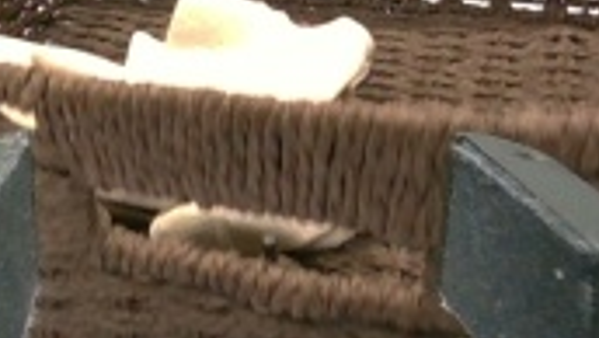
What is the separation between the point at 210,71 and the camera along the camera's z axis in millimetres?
302

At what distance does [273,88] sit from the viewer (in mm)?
287

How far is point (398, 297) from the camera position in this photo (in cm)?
17.2

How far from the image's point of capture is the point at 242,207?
160 millimetres

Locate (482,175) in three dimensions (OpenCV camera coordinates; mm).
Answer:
(22, 1, 98)

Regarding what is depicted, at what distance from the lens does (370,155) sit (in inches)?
5.60

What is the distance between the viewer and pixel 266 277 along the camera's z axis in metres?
0.178

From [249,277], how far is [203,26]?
162 mm

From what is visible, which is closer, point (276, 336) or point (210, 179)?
point (210, 179)

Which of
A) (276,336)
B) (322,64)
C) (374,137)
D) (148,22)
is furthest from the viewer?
(148,22)

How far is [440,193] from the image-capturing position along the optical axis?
0.468ft

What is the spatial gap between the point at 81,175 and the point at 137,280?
0.048m

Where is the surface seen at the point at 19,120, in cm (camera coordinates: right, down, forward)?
(-6.3, -1.1, 16.4)

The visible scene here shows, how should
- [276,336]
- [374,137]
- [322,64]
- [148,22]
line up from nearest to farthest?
[374,137], [276,336], [322,64], [148,22]

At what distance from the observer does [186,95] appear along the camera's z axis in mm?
148

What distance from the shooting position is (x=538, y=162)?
98 mm

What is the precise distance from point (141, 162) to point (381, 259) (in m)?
0.125

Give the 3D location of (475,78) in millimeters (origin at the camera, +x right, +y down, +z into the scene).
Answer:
(75, -40, 348)

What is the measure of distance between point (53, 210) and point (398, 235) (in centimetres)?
8.3

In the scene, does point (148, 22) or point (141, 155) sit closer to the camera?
point (141, 155)

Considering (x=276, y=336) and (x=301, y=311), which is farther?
(x=276, y=336)

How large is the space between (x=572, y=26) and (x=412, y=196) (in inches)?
10.49

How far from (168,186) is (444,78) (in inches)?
8.47
